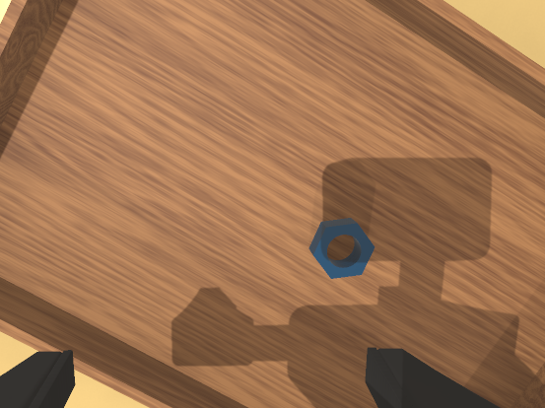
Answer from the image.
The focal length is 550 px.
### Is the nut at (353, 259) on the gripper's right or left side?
Right, no doubt.

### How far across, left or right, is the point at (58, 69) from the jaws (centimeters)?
That's 7.4 cm to the left.

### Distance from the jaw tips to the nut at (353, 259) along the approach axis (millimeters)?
Still 139 mm.

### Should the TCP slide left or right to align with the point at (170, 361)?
The answer is left.

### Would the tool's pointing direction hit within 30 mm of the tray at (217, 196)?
yes

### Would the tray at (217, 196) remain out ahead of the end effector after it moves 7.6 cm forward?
yes

